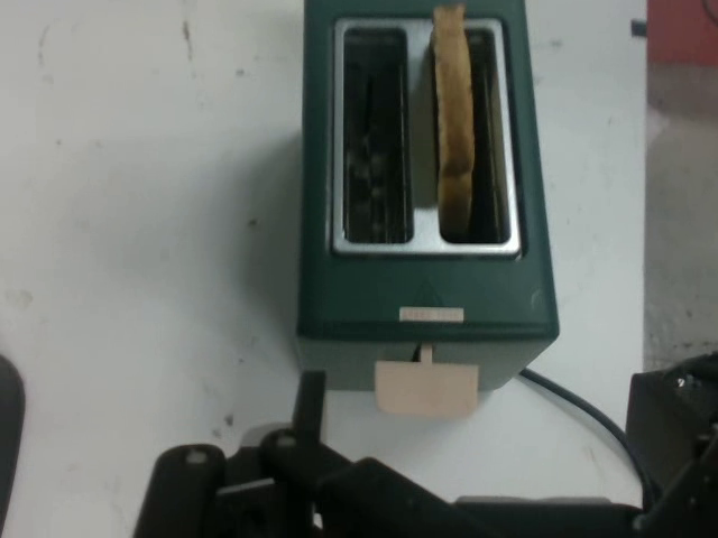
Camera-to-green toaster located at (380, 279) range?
12.8 inches.

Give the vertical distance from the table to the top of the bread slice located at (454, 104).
8.3 inches.

